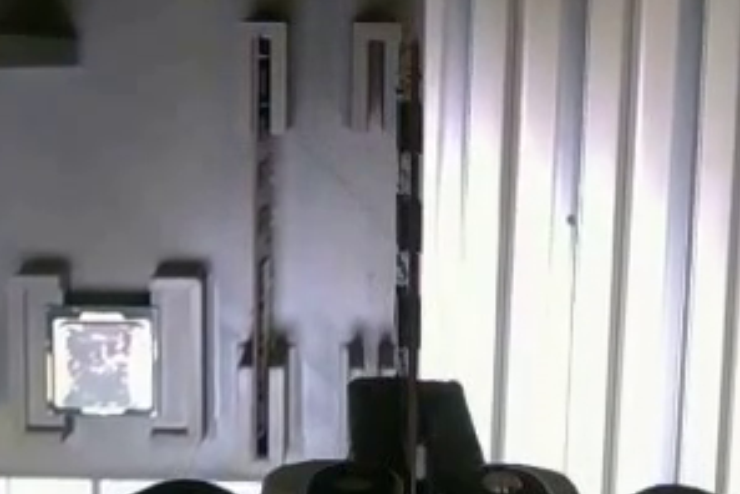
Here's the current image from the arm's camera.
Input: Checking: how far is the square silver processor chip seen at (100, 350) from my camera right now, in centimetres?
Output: 32.7
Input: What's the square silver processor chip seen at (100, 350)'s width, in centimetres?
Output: 3.5
